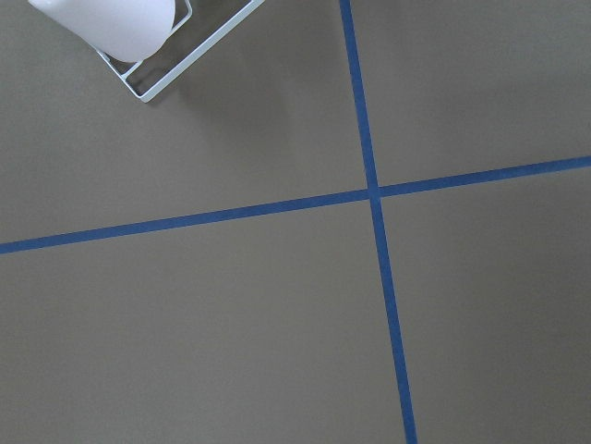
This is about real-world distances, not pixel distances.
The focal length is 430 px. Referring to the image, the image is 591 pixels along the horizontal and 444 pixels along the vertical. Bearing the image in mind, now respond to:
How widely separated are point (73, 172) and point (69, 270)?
94 mm

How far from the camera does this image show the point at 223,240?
40.3 cm

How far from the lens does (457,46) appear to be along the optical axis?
396 mm

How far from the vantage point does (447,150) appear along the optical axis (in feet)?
1.293

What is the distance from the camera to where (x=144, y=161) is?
41.0cm

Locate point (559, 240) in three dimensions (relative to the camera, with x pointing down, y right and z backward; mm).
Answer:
(15, 237, -386)

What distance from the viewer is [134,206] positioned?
1.343 ft

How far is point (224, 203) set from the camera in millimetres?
405

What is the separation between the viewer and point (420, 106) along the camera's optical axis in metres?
0.396

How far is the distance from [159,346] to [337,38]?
33.4cm

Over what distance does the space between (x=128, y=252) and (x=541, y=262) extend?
38.1 cm

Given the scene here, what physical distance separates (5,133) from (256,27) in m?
0.266

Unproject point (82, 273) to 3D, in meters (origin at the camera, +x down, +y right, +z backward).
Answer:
(0.047, -0.204, -0.410)

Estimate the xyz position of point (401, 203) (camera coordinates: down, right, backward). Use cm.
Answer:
(-1.9, 9.7, -39.5)

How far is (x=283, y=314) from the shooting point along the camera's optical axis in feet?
1.306

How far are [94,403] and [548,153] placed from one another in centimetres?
48.0

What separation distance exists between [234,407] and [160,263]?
0.495 ft

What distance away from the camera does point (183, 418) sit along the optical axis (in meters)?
0.401

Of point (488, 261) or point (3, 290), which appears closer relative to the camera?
point (488, 261)
